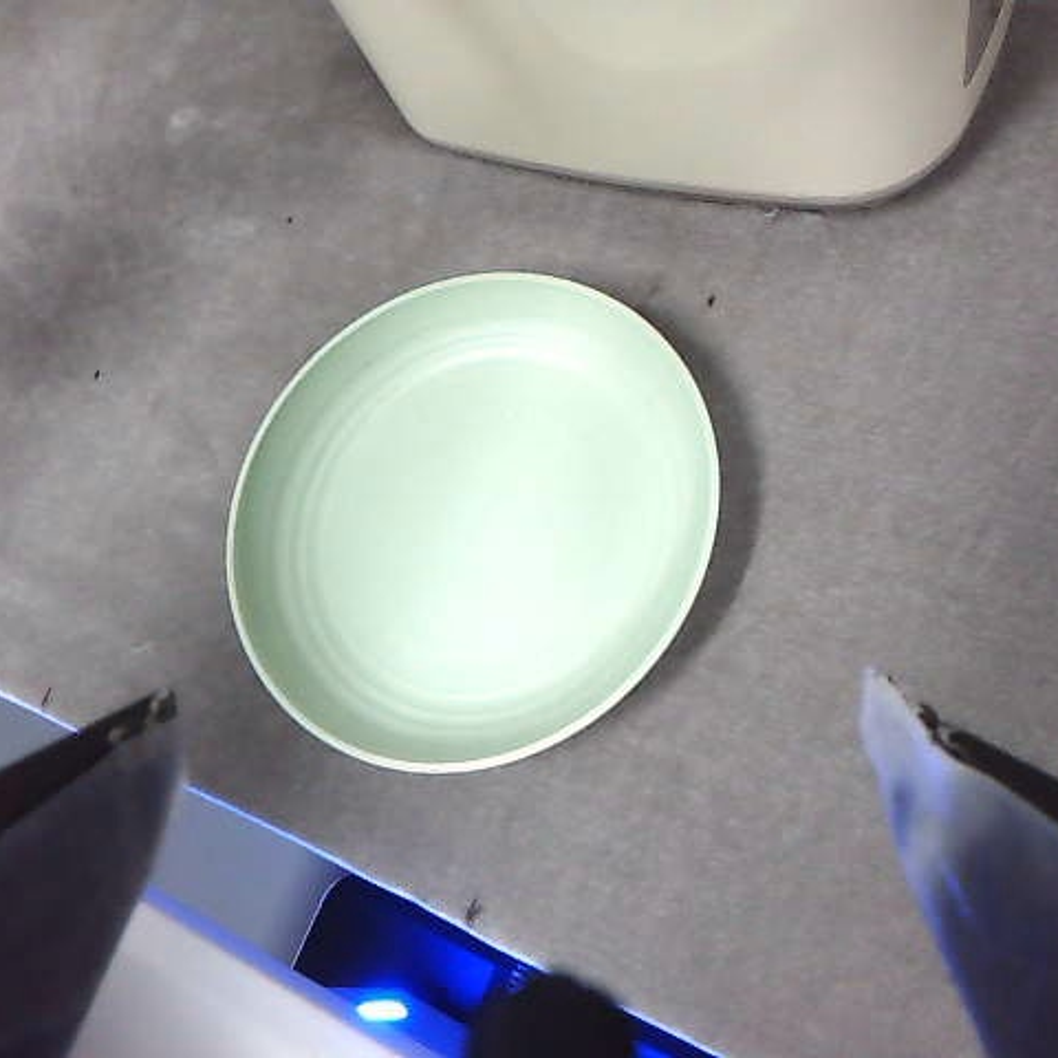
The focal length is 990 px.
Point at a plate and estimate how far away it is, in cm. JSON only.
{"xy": [474, 519], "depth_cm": 38.8}
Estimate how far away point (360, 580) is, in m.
0.40
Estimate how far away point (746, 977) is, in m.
0.32
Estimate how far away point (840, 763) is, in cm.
32.6
